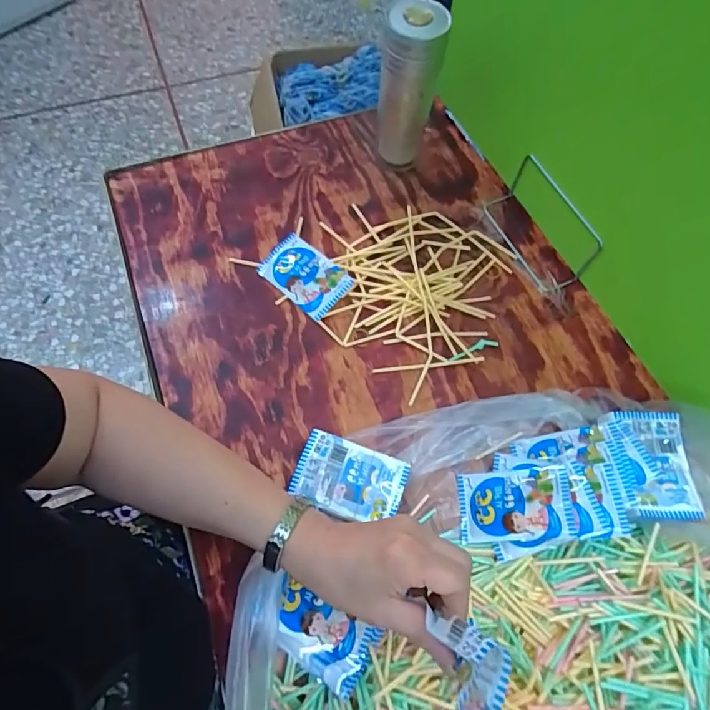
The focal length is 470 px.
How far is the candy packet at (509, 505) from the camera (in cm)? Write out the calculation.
Endpoints: (459, 506), (572, 506)
Real span ≈ 10.9 cm
Span in pixels = 572 − 459 = 113 px
Distance = focal length × real span ÷ span in pixels = 470 × 10.9 ÷ 113 = 45.3 cm
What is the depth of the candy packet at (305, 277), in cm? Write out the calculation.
Endpoints: (273, 248), (337, 302)
Real span ≈ 10.0 cm
Span in pixels = √((337 − 273)² + (302 − 248)²) = 84 px
Distance = focal length × real span ÷ span in pixels = 470 × 10.0 ÷ 84 = 56.0 cm
